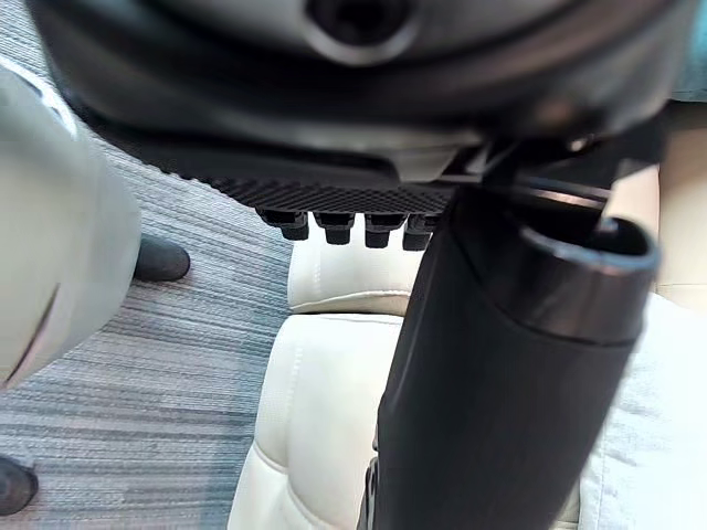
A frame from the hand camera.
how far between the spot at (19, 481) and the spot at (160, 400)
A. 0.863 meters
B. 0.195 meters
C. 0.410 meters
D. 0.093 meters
B
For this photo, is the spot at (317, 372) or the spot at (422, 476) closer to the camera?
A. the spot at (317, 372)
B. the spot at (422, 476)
B
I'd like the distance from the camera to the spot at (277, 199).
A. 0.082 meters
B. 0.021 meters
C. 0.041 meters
A
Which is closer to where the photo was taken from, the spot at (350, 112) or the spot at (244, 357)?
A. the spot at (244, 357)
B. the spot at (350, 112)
B
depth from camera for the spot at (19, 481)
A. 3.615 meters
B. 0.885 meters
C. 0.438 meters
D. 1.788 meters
C
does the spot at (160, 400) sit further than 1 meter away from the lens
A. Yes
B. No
B
